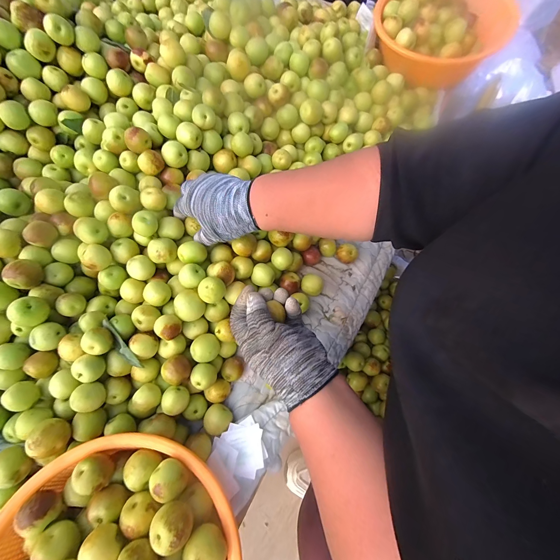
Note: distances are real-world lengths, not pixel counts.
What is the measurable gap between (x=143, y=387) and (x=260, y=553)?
62.4 centimetres

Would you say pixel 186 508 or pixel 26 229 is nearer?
pixel 186 508

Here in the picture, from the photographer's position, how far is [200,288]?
367 millimetres

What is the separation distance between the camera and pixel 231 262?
1.389ft

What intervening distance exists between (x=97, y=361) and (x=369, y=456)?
33.5cm

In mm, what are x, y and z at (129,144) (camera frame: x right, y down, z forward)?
(-224, -201, 410)

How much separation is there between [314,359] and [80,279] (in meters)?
0.37

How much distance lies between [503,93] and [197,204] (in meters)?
0.94

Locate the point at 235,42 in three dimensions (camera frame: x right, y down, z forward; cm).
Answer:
(-8.1, -43.5, 50.4)

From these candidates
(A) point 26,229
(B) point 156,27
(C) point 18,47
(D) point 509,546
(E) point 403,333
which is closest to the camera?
(D) point 509,546

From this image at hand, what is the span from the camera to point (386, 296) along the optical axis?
2.144 ft

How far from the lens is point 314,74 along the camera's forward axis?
0.51 meters

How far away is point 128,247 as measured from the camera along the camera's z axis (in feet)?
1.30

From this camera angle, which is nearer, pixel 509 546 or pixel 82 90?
pixel 509 546

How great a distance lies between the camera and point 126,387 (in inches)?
14.93

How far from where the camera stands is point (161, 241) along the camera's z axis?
1.265 ft

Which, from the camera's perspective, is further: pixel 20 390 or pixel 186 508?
pixel 20 390

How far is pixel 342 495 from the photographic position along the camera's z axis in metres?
0.23

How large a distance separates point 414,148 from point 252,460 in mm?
403

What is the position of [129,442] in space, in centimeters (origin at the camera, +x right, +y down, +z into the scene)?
(-17.5, 18.9, 31.9)

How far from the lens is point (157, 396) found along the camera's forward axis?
368mm

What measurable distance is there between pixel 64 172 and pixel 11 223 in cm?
11.4

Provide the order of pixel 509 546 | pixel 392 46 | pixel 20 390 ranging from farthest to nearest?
pixel 392 46, pixel 20 390, pixel 509 546
